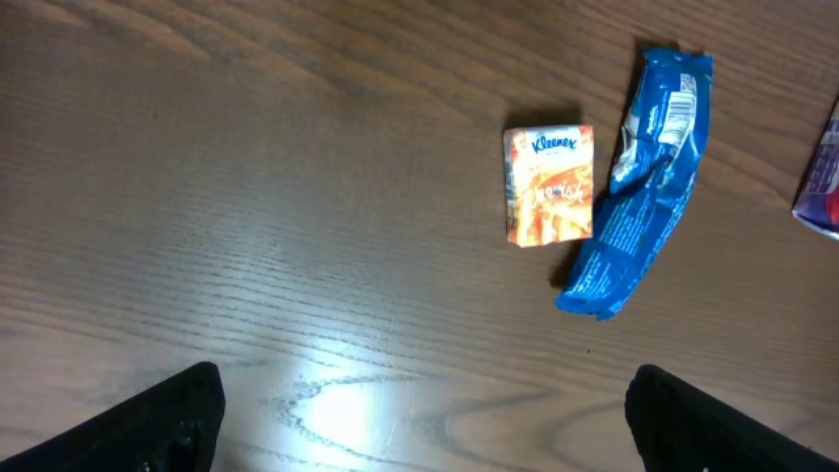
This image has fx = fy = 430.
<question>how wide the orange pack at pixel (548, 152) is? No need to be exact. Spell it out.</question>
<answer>five centimetres</answer>
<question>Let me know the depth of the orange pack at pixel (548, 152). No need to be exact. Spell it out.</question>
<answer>twenty-six centimetres</answer>
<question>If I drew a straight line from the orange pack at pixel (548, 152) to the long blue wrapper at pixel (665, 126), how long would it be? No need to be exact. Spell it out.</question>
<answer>eight centimetres</answer>
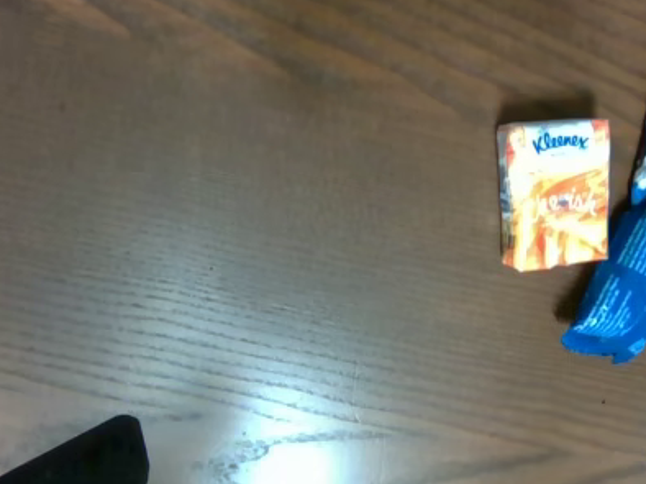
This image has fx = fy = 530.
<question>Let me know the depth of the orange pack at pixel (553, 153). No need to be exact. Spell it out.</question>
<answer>twenty-six centimetres</answer>
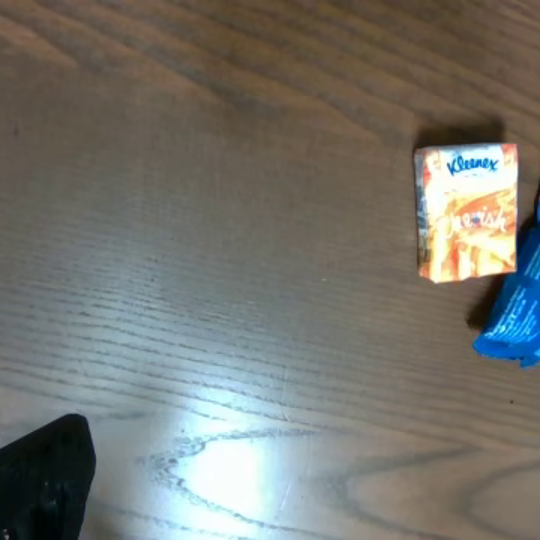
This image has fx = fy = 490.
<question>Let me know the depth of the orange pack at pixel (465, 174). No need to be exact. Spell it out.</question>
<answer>twenty-six centimetres</answer>
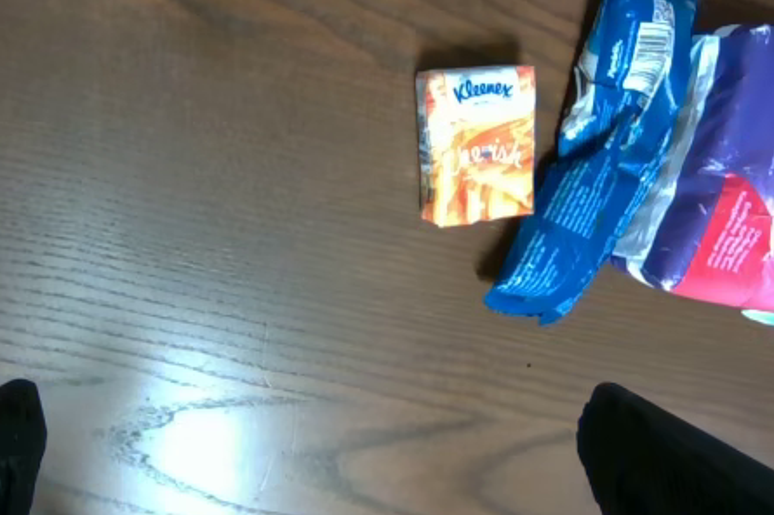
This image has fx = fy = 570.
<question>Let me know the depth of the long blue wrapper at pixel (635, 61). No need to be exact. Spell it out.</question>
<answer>twenty-seven centimetres</answer>
